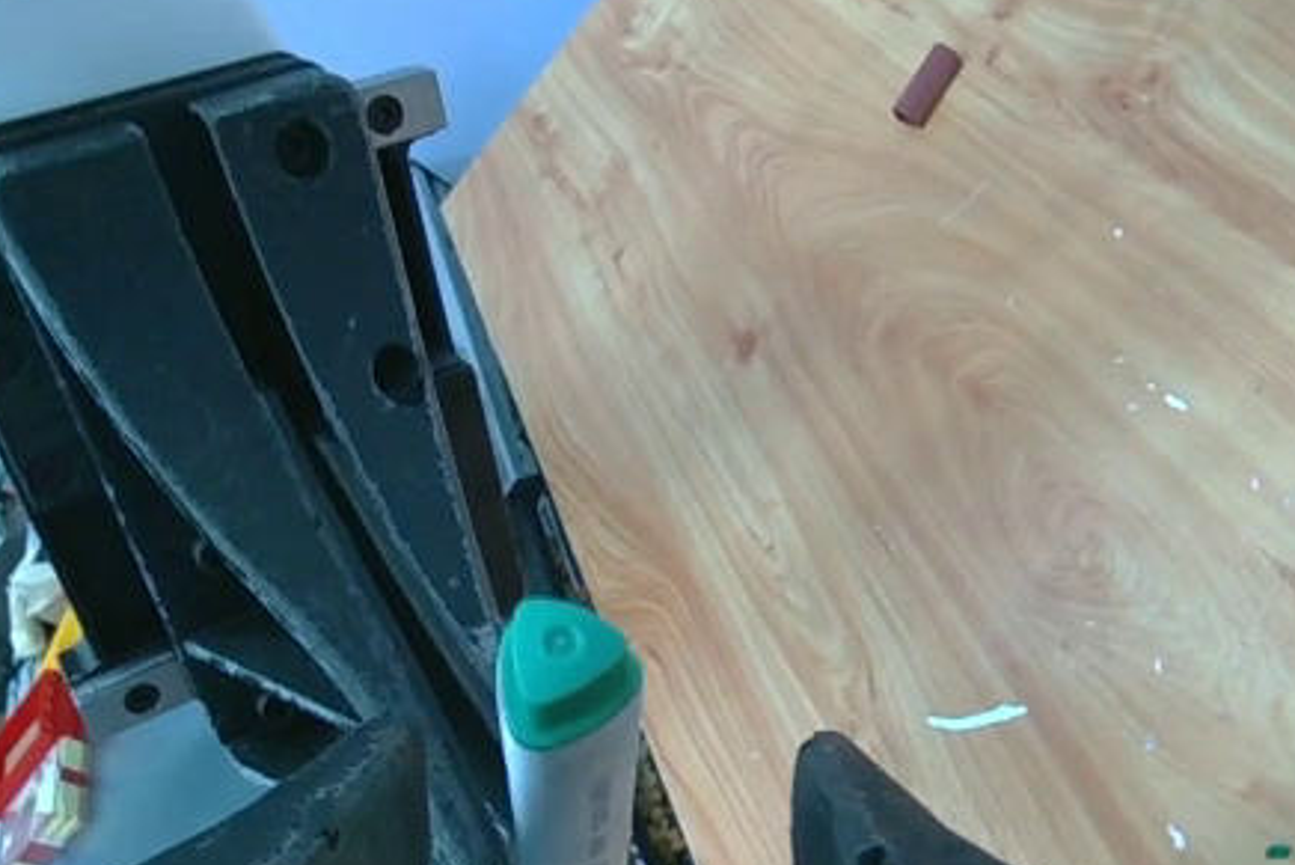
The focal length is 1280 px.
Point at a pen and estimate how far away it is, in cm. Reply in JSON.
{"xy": [571, 673], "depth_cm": 10.7}
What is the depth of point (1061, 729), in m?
0.350
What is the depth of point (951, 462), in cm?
41.7
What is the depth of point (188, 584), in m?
0.192
